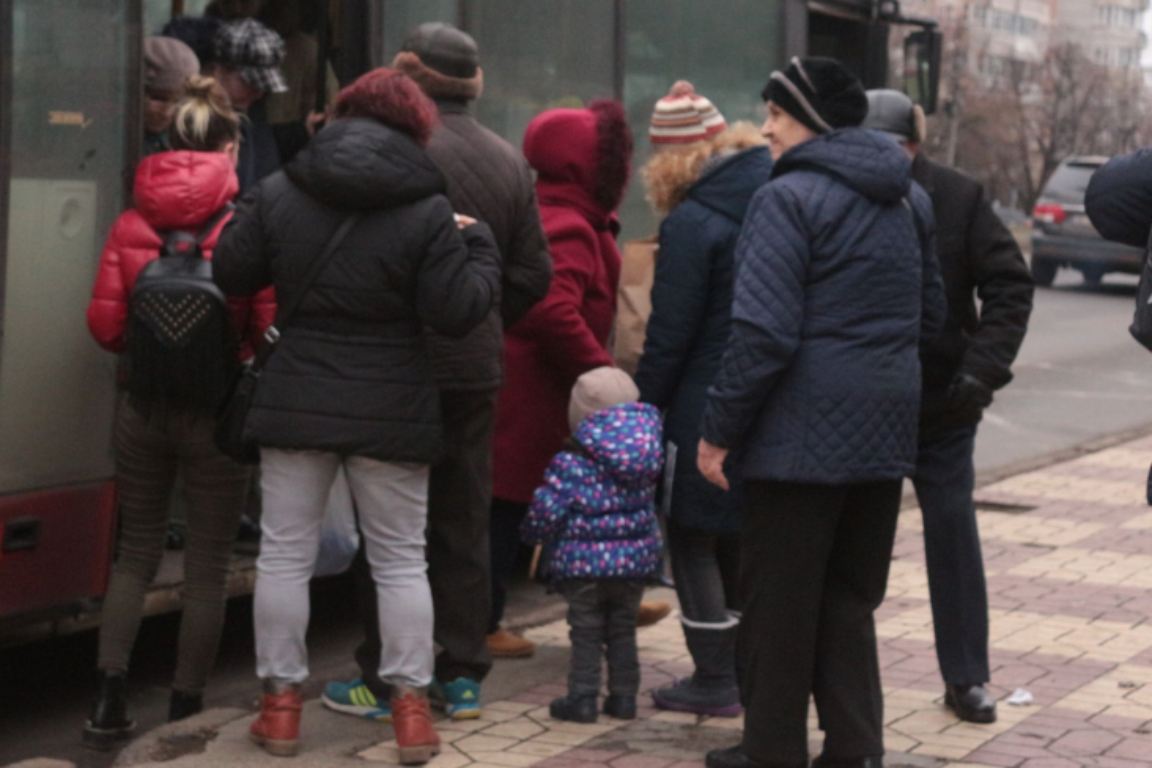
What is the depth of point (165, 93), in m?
6.398
